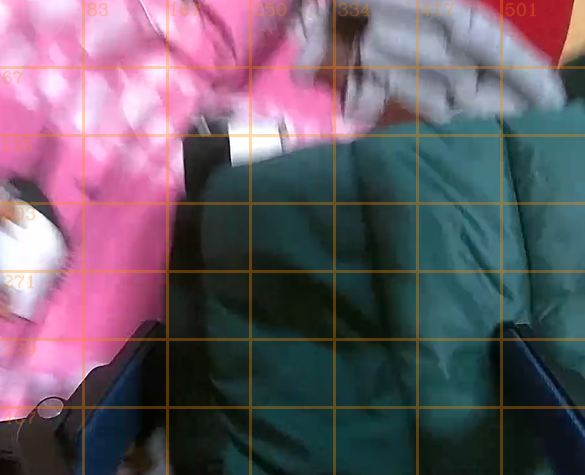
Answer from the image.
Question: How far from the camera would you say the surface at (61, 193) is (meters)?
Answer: 0.121

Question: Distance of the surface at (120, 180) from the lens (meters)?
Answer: 0.143

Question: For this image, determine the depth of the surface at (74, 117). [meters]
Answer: 0.126

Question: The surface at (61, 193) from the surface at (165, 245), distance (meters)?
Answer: 0.043

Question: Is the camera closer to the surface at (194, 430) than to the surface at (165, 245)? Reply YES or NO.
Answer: YES

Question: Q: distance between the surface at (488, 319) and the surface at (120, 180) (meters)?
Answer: 0.135

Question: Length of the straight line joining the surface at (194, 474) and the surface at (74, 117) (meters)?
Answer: 0.125

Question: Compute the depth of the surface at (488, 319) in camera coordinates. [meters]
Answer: 0.088

